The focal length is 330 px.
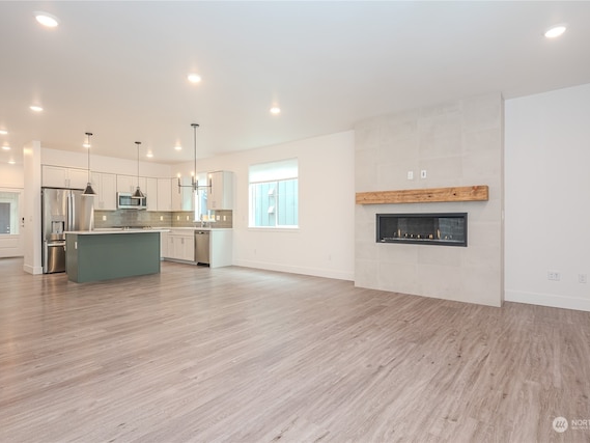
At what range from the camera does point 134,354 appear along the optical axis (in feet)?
9.14

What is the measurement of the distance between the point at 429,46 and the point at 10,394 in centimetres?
426

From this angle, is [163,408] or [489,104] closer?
[163,408]

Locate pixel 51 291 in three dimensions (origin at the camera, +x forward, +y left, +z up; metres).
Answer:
(5.26, 3.84, -1.09)

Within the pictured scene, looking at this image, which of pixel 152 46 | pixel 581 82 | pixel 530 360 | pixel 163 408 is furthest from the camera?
pixel 581 82

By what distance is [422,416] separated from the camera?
6.27 ft

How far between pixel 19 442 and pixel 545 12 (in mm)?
4452

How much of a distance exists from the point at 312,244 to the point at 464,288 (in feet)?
9.74

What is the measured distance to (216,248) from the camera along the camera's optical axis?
7962 millimetres

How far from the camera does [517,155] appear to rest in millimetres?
4428

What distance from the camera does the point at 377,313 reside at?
156 inches

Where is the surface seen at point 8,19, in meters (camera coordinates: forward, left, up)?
(2.69, 2.31, 1.63)

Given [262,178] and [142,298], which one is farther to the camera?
[262,178]

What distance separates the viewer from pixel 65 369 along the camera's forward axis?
2499mm

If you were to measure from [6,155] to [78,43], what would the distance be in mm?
7506

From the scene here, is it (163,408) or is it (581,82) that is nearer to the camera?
(163,408)

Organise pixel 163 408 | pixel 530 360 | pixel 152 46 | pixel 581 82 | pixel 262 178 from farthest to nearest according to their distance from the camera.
pixel 262 178
pixel 581 82
pixel 152 46
pixel 530 360
pixel 163 408

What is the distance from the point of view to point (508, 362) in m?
2.60

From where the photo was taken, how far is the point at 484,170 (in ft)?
14.2

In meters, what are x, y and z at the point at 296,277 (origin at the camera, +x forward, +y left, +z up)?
(6.48, -0.02, -1.09)

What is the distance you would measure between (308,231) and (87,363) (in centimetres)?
465

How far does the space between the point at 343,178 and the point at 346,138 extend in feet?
2.46

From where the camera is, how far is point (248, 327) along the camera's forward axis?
11.4ft
